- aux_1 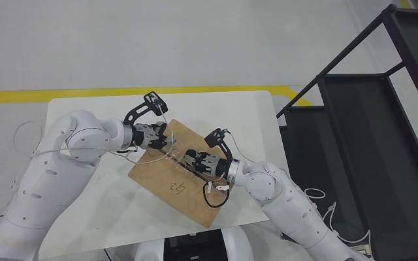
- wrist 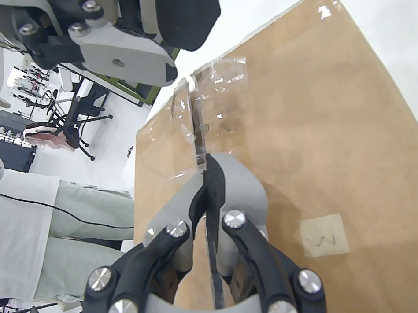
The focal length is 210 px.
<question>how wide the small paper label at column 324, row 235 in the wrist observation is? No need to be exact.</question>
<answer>21 millimeters.</answer>
